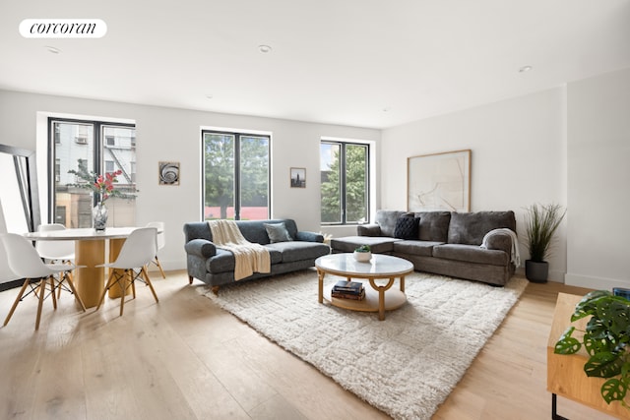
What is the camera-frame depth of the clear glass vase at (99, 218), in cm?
329.9
